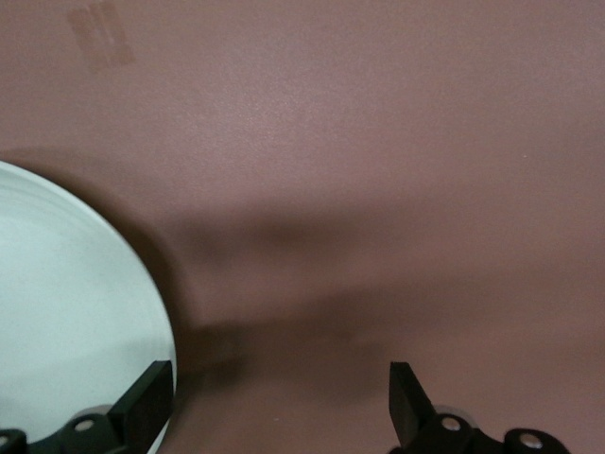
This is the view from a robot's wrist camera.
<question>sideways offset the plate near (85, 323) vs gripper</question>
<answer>Centering the tool tip on the plate near (85, 323) calls for a sideways translation of 4.0 inches to the left.</answer>
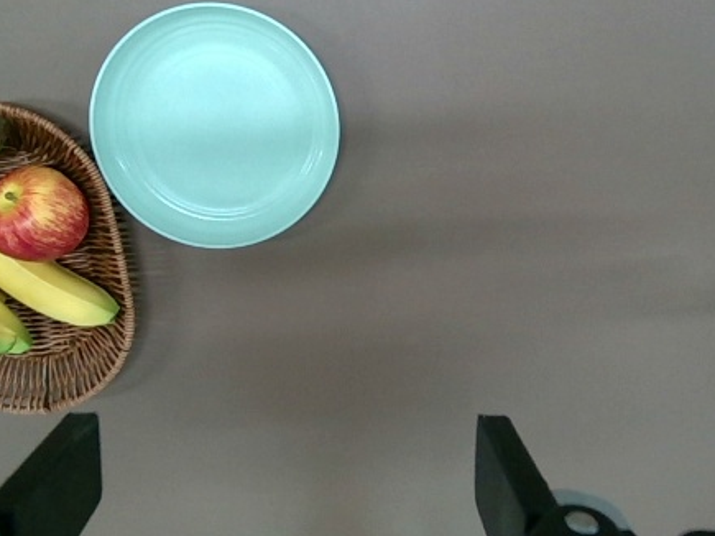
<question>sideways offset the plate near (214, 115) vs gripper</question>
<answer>Centering the tool tip on the plate near (214, 115) calls for a sideways translation of 3.4 inches to the left.</answer>
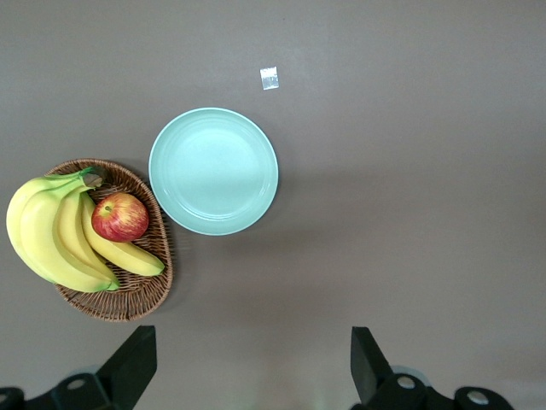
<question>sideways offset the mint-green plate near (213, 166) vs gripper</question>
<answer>Centering the tool tip on the mint-green plate near (213, 166) calls for a sideways translation of 3.5 inches to the left.</answer>
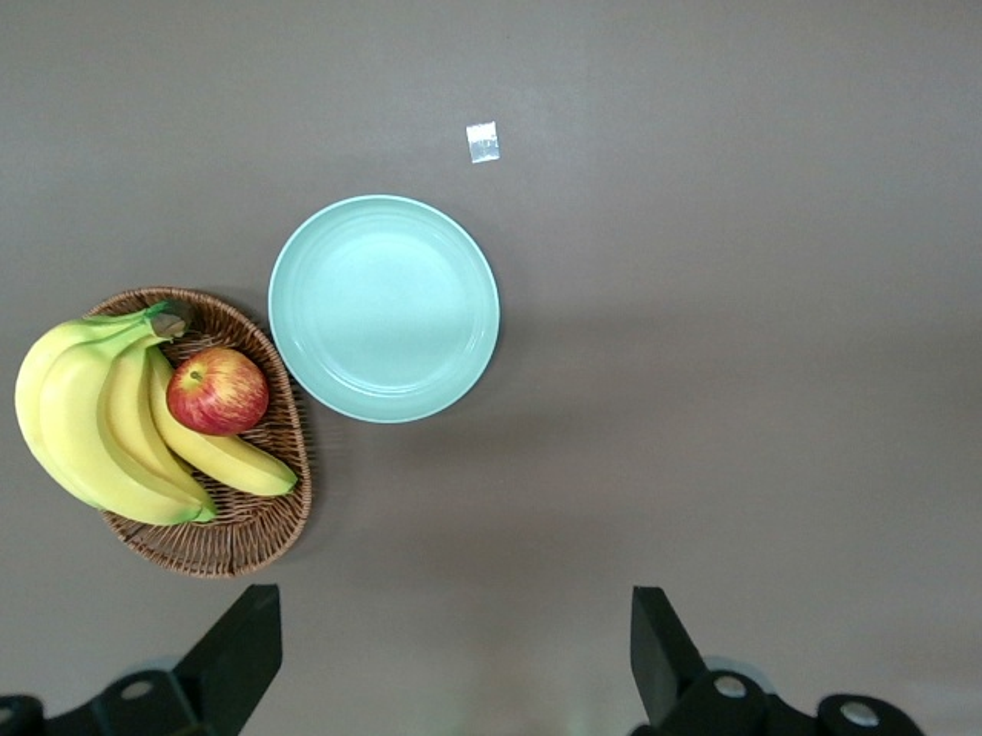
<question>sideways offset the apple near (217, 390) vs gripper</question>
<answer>Centering the tool tip on the apple near (217, 390) calls for a sideways translation of 8.6 inches to the left.</answer>
